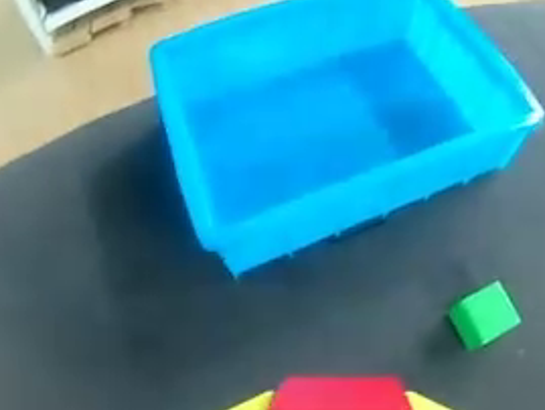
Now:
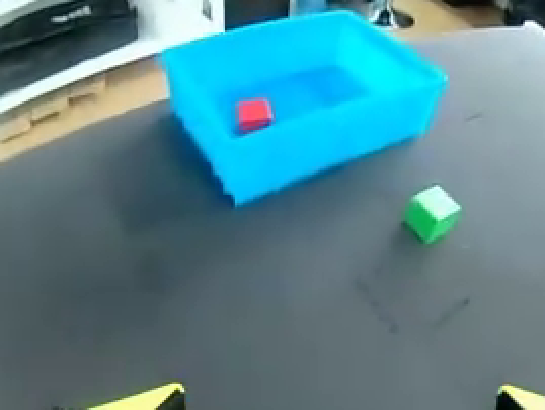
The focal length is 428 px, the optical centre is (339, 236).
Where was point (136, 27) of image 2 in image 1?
out of view
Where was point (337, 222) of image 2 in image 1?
[367, 308]
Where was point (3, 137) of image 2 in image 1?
[62, 49]
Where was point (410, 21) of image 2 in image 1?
out of view
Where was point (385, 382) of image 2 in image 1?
out of view
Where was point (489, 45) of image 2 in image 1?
out of view
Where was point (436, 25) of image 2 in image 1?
out of view
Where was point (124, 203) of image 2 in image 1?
[118, 251]
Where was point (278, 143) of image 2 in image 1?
[292, 220]
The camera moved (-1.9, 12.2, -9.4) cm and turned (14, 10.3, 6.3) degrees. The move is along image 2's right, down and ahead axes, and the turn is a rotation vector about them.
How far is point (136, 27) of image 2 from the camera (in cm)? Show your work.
In image 1: out of view, so can't triangulate
Depth ≈ 154.3 cm
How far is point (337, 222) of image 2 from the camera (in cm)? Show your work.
In image 1: (367, 308)
Lens distortion: small
With the camera's turn undone = (367, 308) rotated by (-14, -10.3, -6.3) degrees = (303, 423)
Shift in y = 423 - 222 = 201 px
Pixels from centre = 423 - 236 = 187 px
Depth = (focal length · move down - pixels from centre · move ahead) / shift = (428 · 12.2 - 187 · (-9.4)) / 201 = (5221.6 - (-1757.8)) / 201 = 6979.4 / 201 = 34.7 cm
